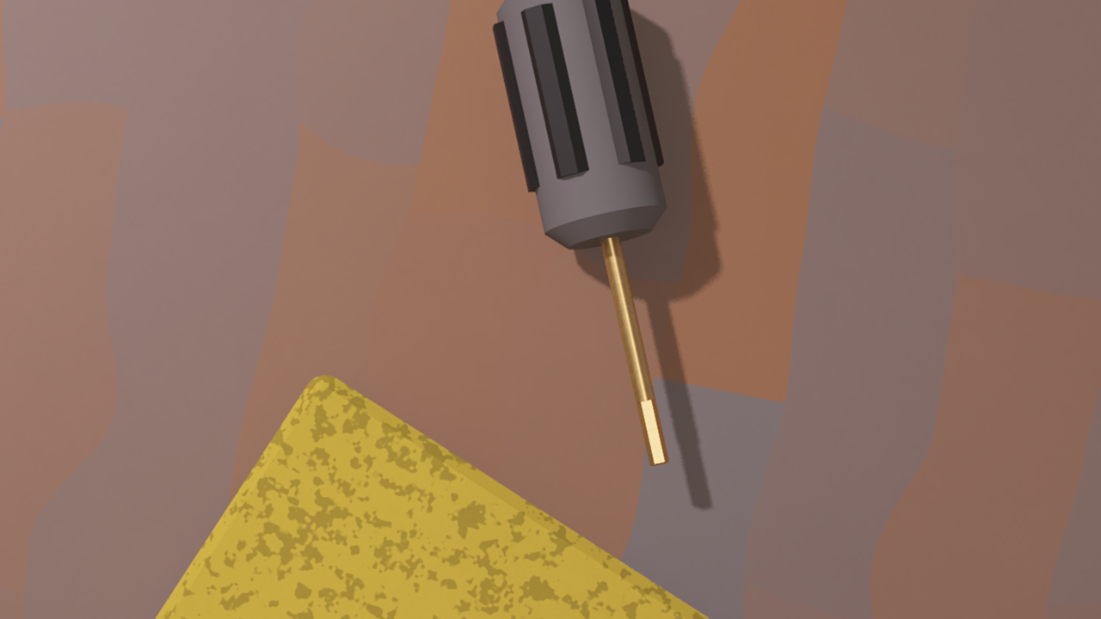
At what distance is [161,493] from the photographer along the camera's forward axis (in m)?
0.532

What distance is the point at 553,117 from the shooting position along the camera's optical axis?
51.7 cm

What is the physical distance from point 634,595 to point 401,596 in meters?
0.035

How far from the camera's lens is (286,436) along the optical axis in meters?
0.502

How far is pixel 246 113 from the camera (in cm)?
53.8

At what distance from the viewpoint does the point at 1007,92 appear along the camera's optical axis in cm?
53.6

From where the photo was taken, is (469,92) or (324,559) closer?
(324,559)

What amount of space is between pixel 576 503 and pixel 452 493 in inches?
1.43

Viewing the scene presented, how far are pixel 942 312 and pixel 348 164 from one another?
0.098m

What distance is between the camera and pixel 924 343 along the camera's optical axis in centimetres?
53.3

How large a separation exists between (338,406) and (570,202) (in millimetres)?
49

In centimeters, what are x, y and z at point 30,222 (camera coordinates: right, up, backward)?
(-8.3, 1.4, -53.7)

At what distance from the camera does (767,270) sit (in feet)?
1.753

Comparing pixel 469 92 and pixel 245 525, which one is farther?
pixel 469 92

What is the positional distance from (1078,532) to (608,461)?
7.5cm

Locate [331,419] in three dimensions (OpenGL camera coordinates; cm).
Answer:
(-3.3, -1.7, -50.2)

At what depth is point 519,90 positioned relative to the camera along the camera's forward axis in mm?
523

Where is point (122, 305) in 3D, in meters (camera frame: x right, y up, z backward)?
(-0.069, 0.001, -0.536)

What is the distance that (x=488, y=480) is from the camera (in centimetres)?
50.2
